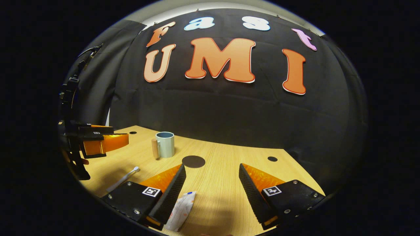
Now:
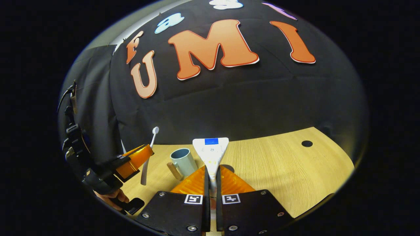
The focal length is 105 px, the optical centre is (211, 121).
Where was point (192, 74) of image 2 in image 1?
[198, 76]
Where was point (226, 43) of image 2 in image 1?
[235, 60]
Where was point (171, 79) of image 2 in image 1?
[179, 74]
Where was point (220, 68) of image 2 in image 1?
[221, 79]
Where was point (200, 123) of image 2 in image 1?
[187, 117]
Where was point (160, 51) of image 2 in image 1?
[181, 47]
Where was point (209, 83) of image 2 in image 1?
[208, 87]
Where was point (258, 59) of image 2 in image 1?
[253, 80]
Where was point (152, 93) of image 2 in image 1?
[156, 80]
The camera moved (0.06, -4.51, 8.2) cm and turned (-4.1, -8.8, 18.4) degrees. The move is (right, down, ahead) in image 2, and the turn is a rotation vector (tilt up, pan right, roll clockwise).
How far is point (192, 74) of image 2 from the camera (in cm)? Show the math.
Match in image 1: (198, 76)
Lens distortion: too large to triangulate
Estimated depth ≈ 41.2 cm
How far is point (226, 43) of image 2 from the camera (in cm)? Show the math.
Match in image 1: (235, 60)
Lens distortion: too large to triangulate
Estimated depth ≈ 30.1 cm
